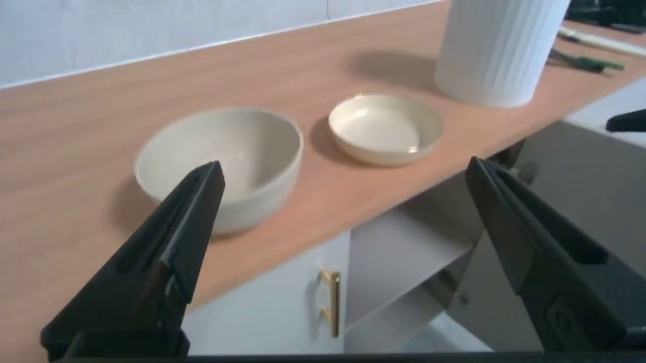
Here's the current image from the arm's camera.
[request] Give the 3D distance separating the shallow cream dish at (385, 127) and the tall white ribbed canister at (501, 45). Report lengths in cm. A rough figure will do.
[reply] 19 cm.
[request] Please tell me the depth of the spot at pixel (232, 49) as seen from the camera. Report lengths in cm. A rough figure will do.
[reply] 69 cm.
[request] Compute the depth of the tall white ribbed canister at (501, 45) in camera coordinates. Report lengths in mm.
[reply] 445 mm.
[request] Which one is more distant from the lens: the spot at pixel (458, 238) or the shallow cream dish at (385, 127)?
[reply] The spot at pixel (458, 238).
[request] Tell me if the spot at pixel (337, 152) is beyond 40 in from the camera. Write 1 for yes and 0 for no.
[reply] 0
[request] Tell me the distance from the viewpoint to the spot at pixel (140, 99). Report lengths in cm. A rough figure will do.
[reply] 53 cm.
